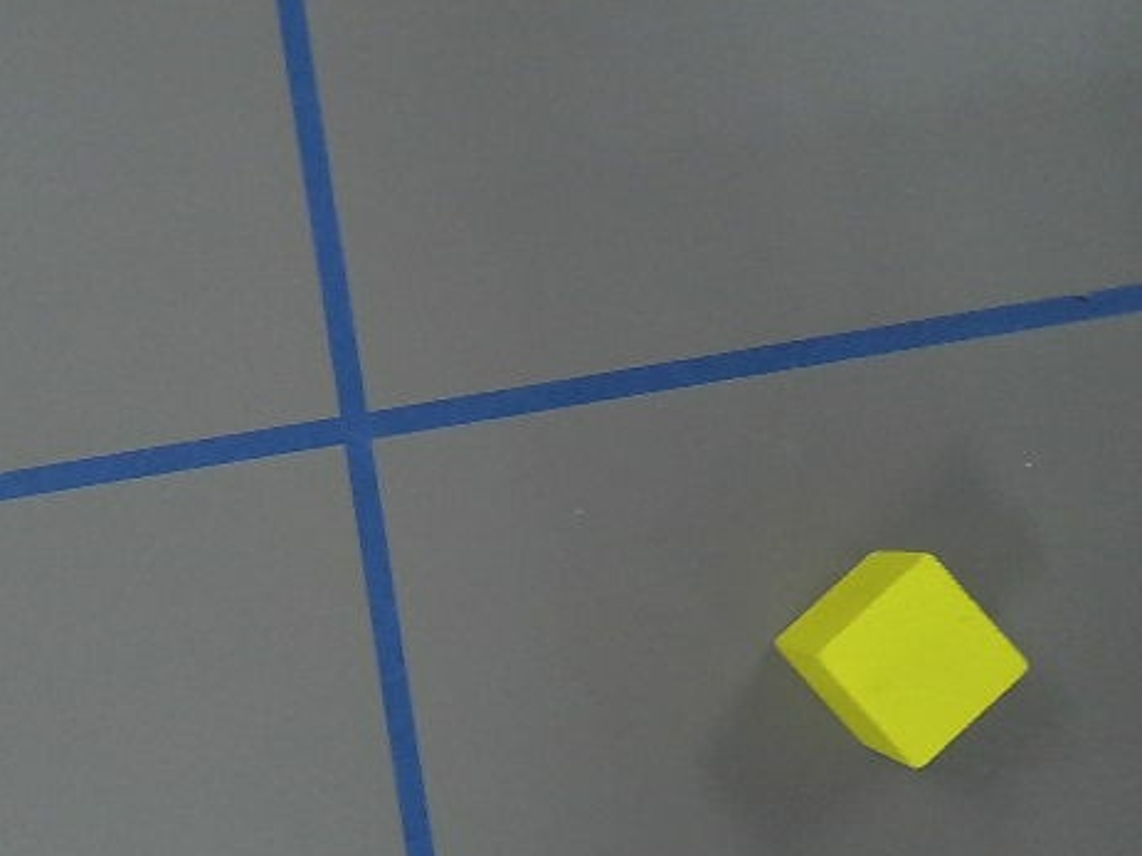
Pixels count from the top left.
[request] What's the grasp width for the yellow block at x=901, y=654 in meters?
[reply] Probably around 0.061 m.
